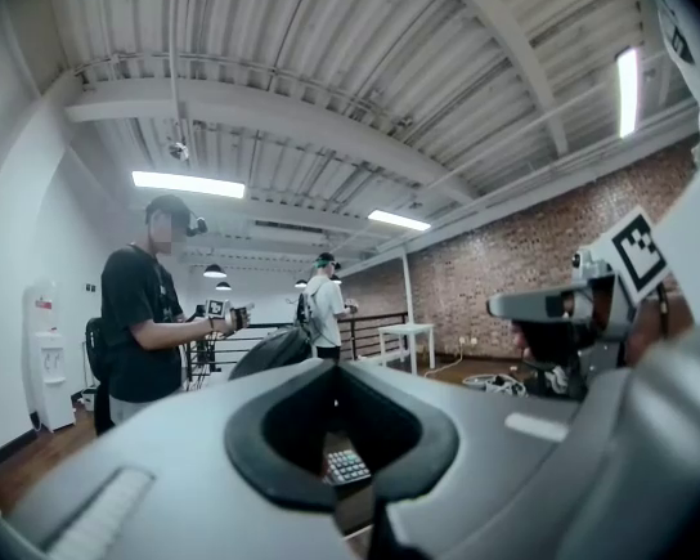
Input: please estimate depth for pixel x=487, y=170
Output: Somewhere near 2394 mm.
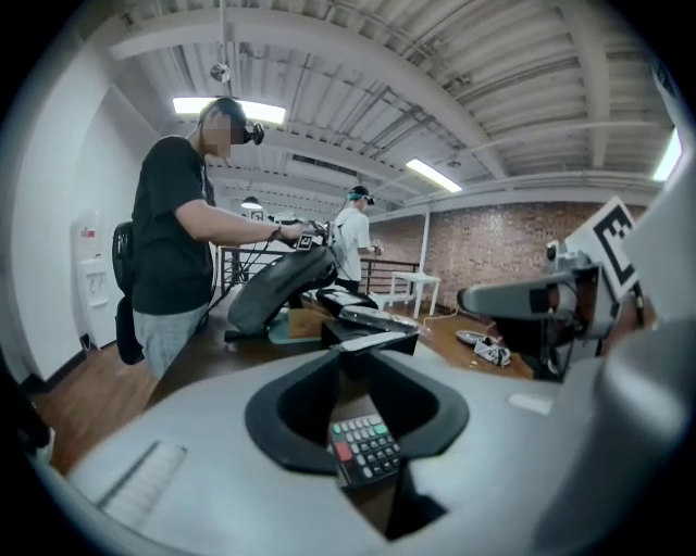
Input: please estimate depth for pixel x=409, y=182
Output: Somewhere near 3233 mm.
